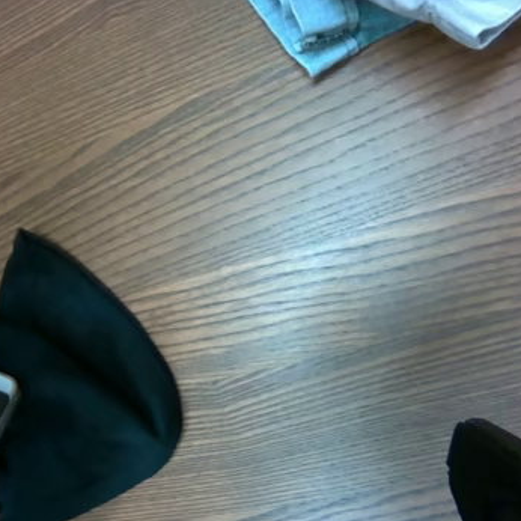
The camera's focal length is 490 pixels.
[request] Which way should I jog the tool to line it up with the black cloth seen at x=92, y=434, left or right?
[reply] The answer is left.
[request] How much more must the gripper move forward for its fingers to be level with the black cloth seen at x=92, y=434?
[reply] About 19.1 cm along the axis.
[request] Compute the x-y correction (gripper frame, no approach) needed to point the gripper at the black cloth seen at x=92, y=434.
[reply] It's 9.1 cm to the left and 18.1 cm down in the gripper's frame.
